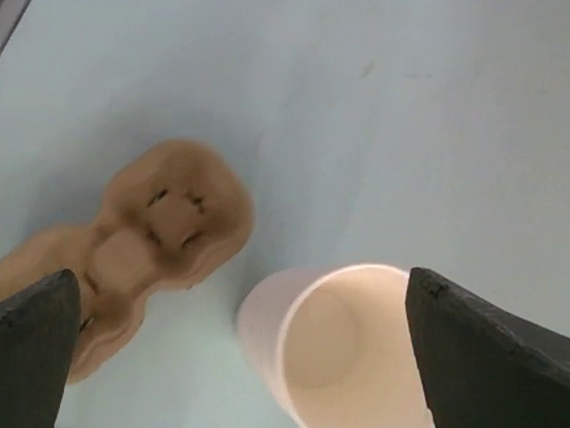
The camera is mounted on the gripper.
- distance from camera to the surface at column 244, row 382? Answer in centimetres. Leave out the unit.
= 50.1
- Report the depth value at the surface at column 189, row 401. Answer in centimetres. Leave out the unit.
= 48.7
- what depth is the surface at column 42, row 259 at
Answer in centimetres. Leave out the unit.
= 40.9
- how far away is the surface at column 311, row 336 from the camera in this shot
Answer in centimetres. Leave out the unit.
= 37.6
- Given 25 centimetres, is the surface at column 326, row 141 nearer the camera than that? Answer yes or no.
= No
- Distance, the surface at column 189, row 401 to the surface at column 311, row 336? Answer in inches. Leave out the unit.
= 6.8
